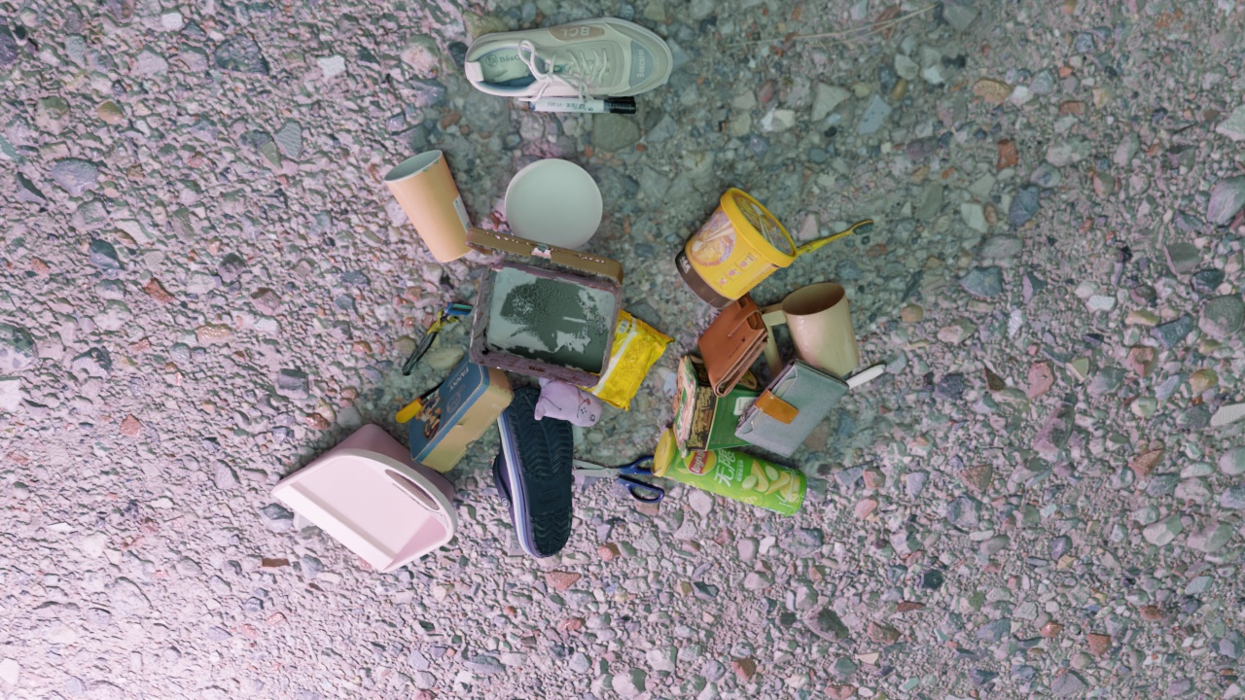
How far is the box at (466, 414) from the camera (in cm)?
121.2
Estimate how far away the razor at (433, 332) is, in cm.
120.8
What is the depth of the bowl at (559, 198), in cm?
110.2
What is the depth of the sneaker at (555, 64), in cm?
101.8
